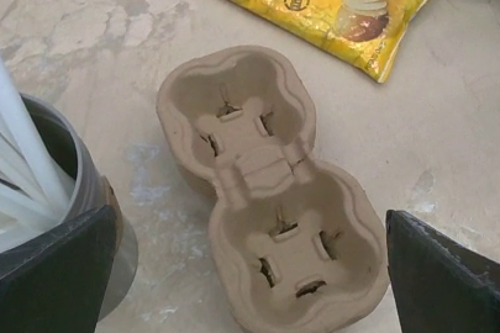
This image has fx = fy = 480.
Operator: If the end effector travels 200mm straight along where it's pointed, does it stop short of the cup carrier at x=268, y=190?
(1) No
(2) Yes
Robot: (1)
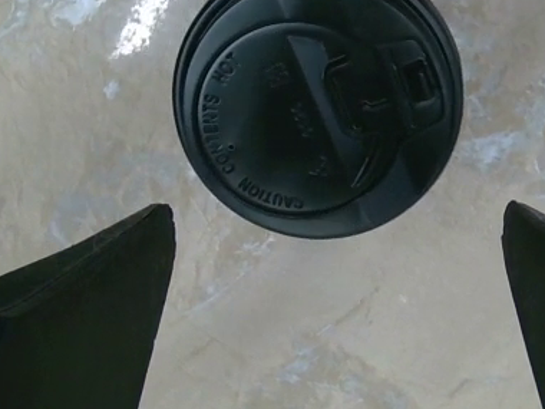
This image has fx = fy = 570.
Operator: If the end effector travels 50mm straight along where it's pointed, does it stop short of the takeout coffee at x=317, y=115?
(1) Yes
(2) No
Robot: (2)
